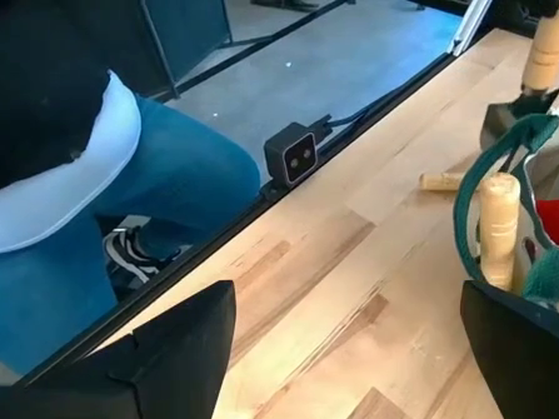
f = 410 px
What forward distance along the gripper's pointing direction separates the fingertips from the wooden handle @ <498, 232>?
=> 3.4 in along the approach axis.
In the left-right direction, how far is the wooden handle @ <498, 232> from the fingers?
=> That's 3.0 in right.
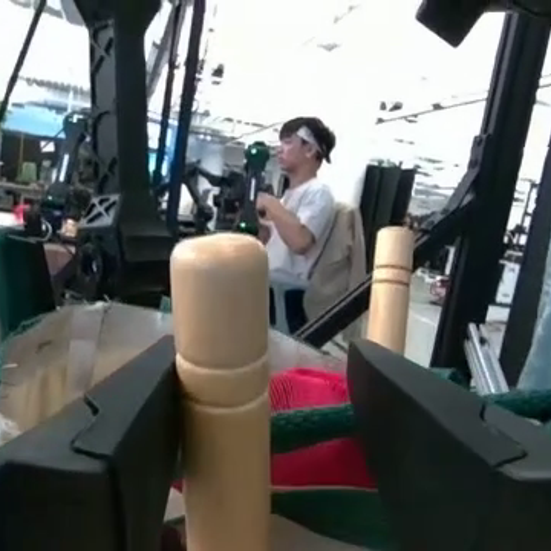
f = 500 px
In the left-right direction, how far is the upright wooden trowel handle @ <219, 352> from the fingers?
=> That's 0.4 in left.
